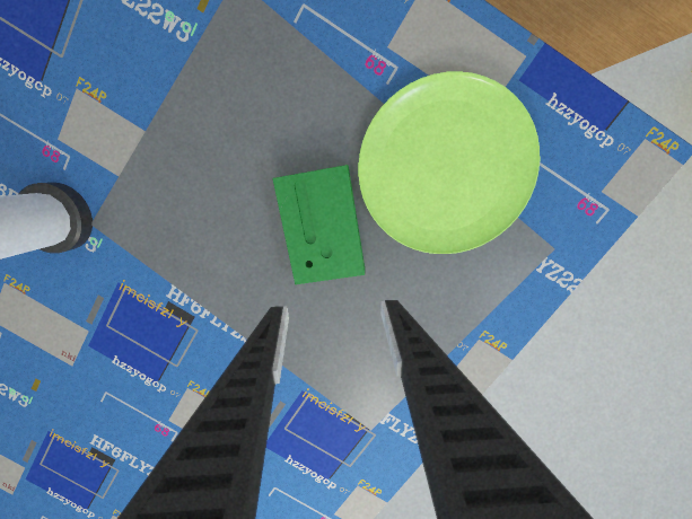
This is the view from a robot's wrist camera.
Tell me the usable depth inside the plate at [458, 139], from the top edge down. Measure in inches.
Roughly 0.5 inches
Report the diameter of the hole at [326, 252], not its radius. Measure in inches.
Roughly 0.6 inches
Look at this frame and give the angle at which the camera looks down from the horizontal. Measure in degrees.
Roughly 74°
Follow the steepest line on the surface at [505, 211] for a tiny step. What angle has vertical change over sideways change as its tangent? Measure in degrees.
Roughly 21°
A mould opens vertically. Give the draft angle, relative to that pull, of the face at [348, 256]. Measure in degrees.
Roughly 90°
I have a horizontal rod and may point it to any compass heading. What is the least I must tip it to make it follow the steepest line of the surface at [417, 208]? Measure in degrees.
Roughly 0°
